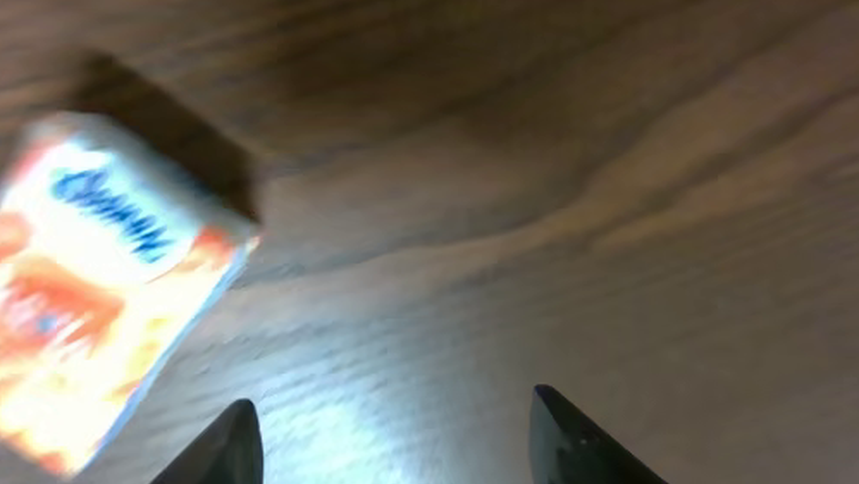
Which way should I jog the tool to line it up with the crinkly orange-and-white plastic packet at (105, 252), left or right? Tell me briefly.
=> Left for the crinkly orange-and-white plastic packet.
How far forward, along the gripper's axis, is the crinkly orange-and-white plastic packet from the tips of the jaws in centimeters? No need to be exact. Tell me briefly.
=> Estimated 4cm.
